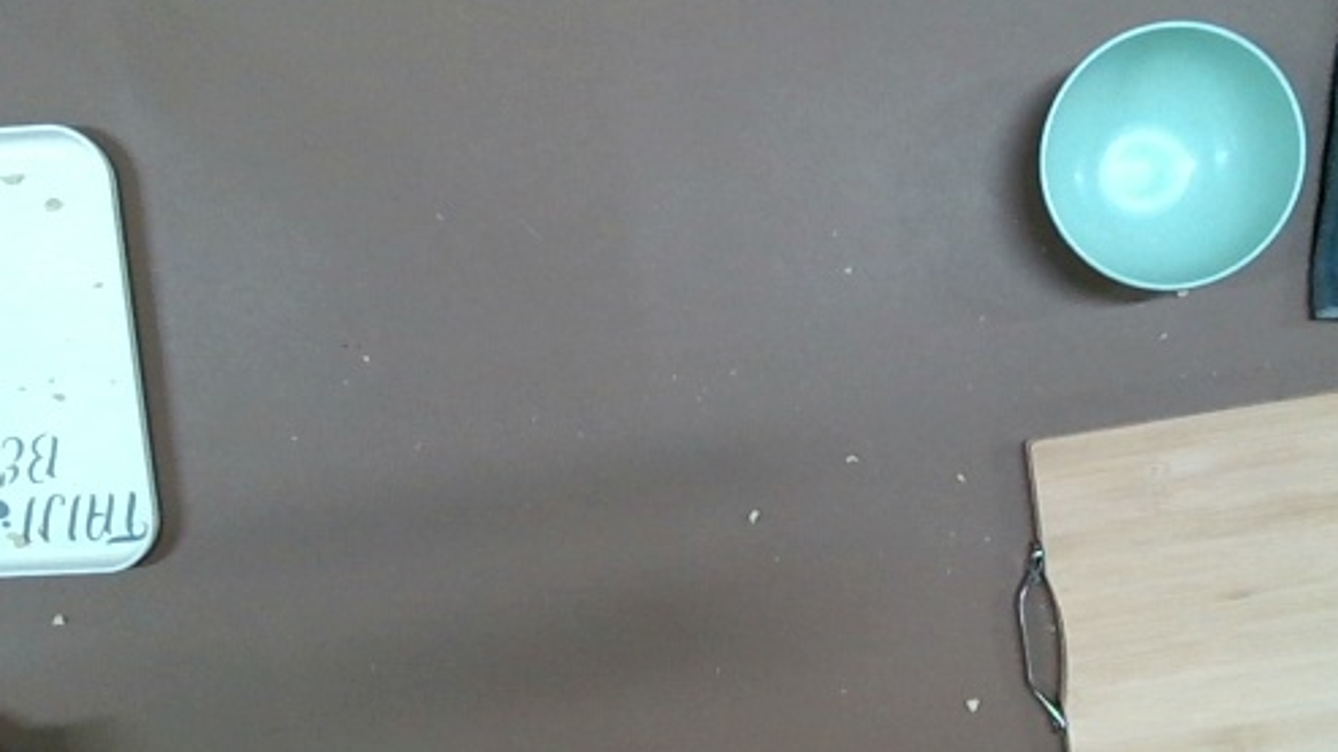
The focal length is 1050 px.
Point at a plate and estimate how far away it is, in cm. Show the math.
Location: (20, 446)
Edge pixels: (7, 127), (25, 575)
Size in the image = √((25 - 7)² + (575 - 127)²) = 448 px
True size ≈ 26.9 cm
Depth = focal length × true size / size in the image = 1050 × 26.9 / 448 = 63.0 cm
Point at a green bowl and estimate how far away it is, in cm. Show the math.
Location: (1173, 156)
Edge pixels: (1172, 23), (1172, 289)
Size in the image = 289 - 23 = 266 px
True size ≈ 13.5 cm
Depth = focal length × true size / size in the image = 1050 × 13.5 / 266 = 53.3 cm
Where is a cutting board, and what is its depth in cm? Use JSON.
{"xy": [1268, 601], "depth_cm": 59.9}
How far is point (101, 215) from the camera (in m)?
0.611
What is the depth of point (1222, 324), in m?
0.592
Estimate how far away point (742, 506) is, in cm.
61.9
